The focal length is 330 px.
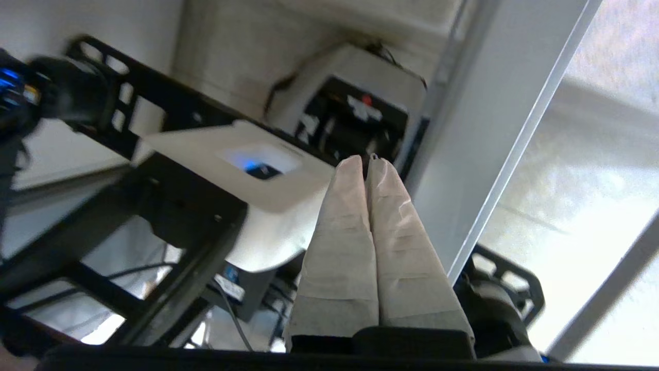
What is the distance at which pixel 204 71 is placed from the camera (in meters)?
1.16
